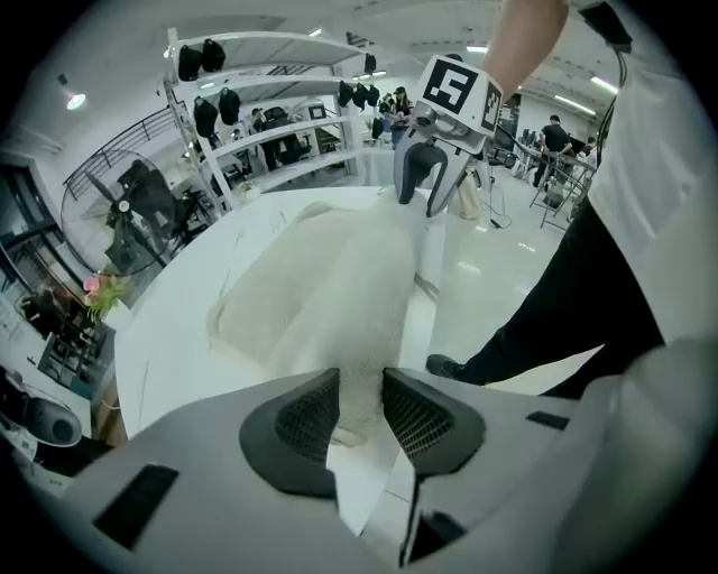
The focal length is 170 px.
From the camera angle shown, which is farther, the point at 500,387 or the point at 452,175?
the point at 500,387

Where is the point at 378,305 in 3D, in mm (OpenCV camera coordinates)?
(16, 16, 141)

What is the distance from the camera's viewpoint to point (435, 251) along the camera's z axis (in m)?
0.216

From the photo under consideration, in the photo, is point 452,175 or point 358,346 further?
point 452,175

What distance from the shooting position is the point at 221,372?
0.467 ft

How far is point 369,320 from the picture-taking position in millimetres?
134

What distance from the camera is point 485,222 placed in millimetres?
1545

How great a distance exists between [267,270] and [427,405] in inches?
10.20

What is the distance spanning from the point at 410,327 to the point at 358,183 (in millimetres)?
2487

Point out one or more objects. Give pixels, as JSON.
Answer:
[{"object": "towel", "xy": [327, 293]}]

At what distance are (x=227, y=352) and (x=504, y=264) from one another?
1.700 m

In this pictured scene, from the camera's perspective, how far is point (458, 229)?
4.964 ft

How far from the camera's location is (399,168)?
0.709 feet

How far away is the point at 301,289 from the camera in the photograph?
20.3 centimetres

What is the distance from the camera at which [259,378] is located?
0.456 feet

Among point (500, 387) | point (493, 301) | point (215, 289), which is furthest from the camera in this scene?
point (493, 301)

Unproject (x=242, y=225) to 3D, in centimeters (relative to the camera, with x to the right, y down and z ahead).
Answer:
(-31.1, -16.1, 38.6)

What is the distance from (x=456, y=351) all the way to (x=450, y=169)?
0.918 m
